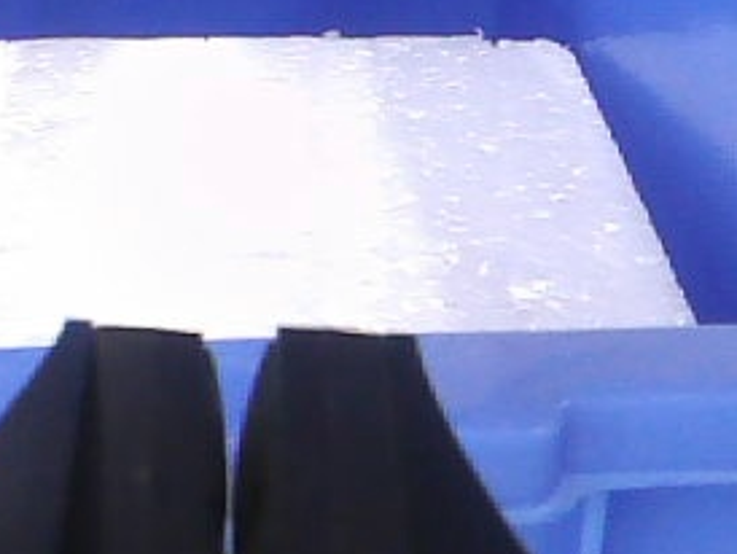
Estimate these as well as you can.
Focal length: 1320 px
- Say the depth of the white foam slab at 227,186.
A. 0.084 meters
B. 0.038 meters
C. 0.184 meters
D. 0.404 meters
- D. 0.404 meters
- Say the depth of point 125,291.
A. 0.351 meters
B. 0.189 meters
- A. 0.351 meters
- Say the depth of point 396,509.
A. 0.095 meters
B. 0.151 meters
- A. 0.095 meters
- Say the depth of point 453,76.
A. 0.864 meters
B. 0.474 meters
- B. 0.474 meters
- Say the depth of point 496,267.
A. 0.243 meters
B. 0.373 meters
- B. 0.373 meters
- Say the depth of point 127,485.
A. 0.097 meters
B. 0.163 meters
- A. 0.097 meters
